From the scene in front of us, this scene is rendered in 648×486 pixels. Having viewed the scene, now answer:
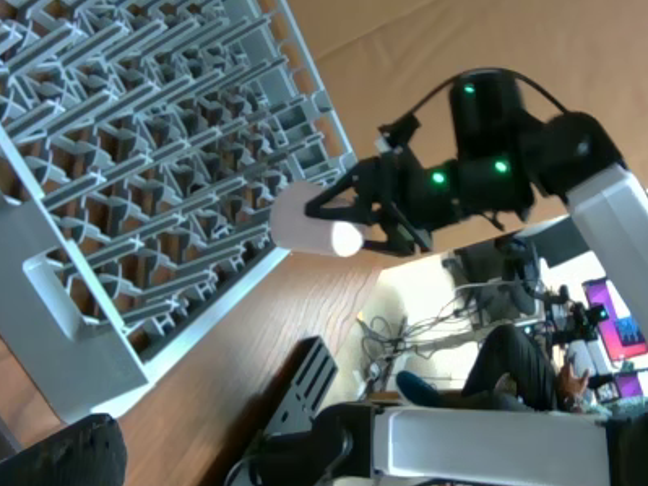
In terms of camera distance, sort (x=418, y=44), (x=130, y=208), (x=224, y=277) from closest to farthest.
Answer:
(x=130, y=208)
(x=224, y=277)
(x=418, y=44)

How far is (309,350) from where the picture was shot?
0.712 metres

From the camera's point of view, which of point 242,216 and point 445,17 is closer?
point 242,216

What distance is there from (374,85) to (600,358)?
1.922m

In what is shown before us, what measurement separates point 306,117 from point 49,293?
1.563ft

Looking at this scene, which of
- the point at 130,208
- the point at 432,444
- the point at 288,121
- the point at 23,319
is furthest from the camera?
the point at 288,121

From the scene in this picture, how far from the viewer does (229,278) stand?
0.602 metres

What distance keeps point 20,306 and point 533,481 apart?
15.60 inches

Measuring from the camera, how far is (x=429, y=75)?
84.6 centimetres

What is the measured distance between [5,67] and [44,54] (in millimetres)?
36

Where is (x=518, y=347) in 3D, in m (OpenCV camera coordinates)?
(0.706, 0.376, 1.840)

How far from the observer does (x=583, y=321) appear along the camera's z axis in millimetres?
2189

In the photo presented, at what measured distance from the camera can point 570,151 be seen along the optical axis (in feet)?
1.326

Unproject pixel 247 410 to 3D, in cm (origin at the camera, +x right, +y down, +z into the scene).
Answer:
(-8.2, 18.3, 58.2)

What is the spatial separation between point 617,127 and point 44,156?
751 mm

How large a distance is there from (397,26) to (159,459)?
69.5 cm

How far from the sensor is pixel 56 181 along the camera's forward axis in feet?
1.517

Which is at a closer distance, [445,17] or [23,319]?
[23,319]

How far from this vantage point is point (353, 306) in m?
0.854

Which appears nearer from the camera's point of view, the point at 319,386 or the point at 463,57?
the point at 319,386

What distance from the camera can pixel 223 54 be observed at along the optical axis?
27.50 inches

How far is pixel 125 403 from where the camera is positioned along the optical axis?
42.7 centimetres

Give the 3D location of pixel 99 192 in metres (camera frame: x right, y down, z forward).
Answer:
(-0.200, -0.045, 0.498)
